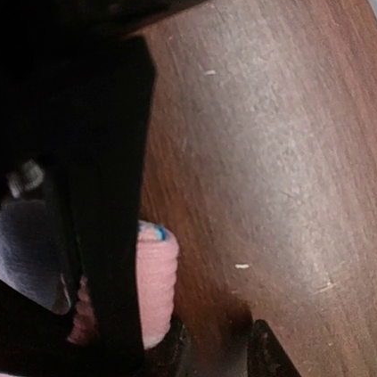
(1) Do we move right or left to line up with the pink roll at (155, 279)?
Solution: Confirmed: left.
